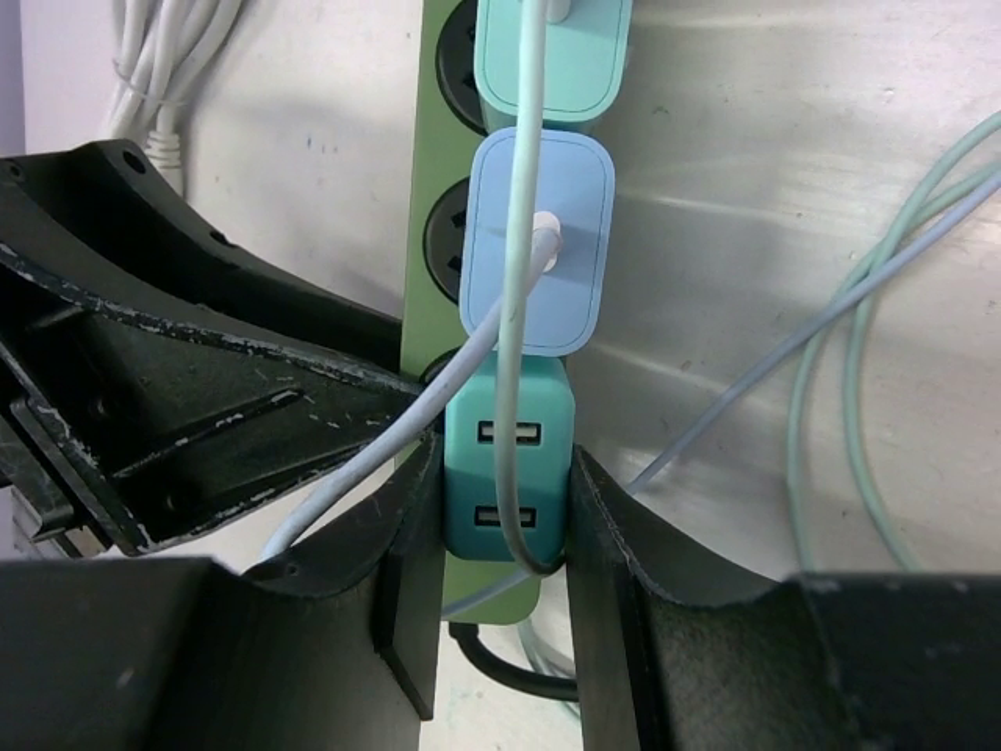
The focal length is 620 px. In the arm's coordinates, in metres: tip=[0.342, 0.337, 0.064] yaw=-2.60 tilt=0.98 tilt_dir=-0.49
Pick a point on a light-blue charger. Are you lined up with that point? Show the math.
Light-blue charger: at (574, 191)
Going straight down, the gripper lands at: (507, 459)
Gap right in the picture ≈ 0.021 m
Gap up in the picture ≈ 0.060 m
Picture right, in the arm's axes = (cos(yaw), sin(yaw)) = (cos(-2.60), sin(-2.60)) = (-0.857, -0.516)
Picture up, in the arm's axes = (-sin(yaw), cos(yaw)) = (0.516, -0.857)
Move = gap right × picture right + gap up × picture up = 0.021 × (-0.857, -0.516) + 0.060 × (0.516, -0.857) = (0.013, -0.062) m
Goal = tip + move = (0.342, 0.337) + (0.013, -0.062) = (0.355, 0.275) m
Length of the move = √(0.013² + (-0.062)²) = 0.063 m
Lined up (within 0.02 m)? 0.063 ≥ 0.02, so no
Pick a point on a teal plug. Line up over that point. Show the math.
Teal plug: at (474, 538)
Going straight down, the gripper lands at: (507, 459)
Gap right in the picture ≈ 0.004 m
Gap up in the picture ≈ -0.015 m
Picture right, in the arm's axes = (cos(yaw), sin(yaw)) = (cos(-2.60), sin(-2.60)) = (-0.857, -0.516)
Picture up, in the arm's axes = (-sin(yaw), cos(yaw)) = (0.516, -0.857)
Move = gap right × picture right + gap up × picture up = 0.004 × (-0.857, -0.516) + (-0.015) × (0.516, -0.857) = (-0.011, 0.011) m
Goal = tip + move = (0.342, 0.337) + (-0.011, 0.011) = (0.331, 0.348) m
Length of the move = √((-0.011)² + 0.011²) = 0.016 m
Lined up already (within 0.02 m)? 0.016 < 0.02, so yes
